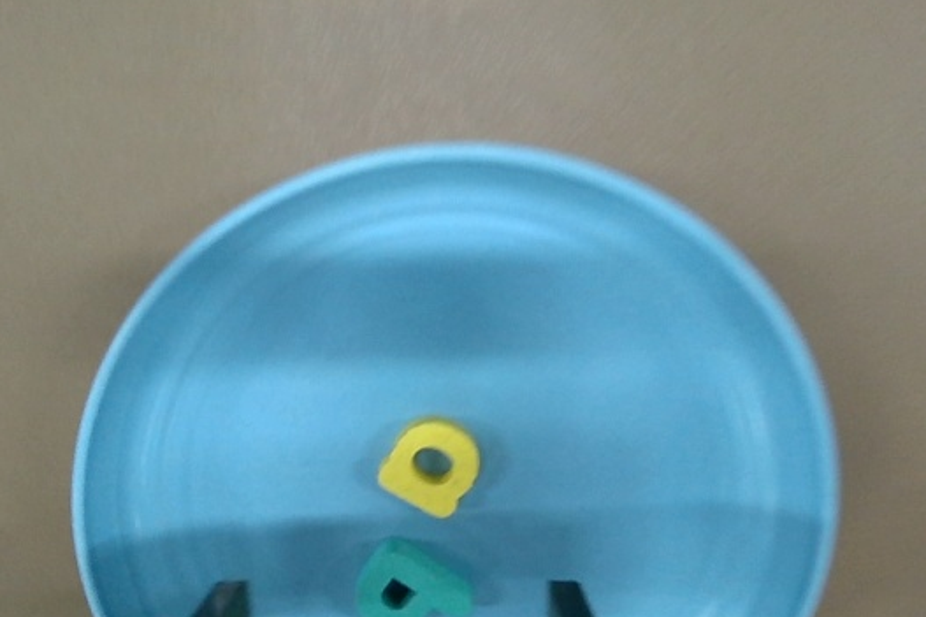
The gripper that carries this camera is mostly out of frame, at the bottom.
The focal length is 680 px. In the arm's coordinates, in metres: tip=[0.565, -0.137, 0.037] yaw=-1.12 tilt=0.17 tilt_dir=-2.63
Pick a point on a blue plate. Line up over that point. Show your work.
Blue plate: pixel (225, 327)
Where the gripper would land: (403, 545)
Offset right in the image ≈ -0.043 m
Offset up in the image ≈ 0.064 m
Image right, in the arm's axes = (cos(yaw), sin(yaw)) = (cos(-1.12), sin(-1.12)) = (0.436, -0.900)
Image up, in the arm's axes = (-sin(yaw), cos(yaw)) = (0.900, 0.436)
Move = offset right * image right + offset up * image up = -0.043 * (0.436, -0.900) + 0.064 * (0.900, 0.436) = (0.039, 0.067) m
Target = tip + move = (0.565, -0.137) + (0.039, 0.067) = (0.604, -0.070) m
Length of the move = sqrt(0.039^2 + 0.067^2) = 0.078 m
Already lined up (within 0.02 m)? 0.078 >= 0.02, so no
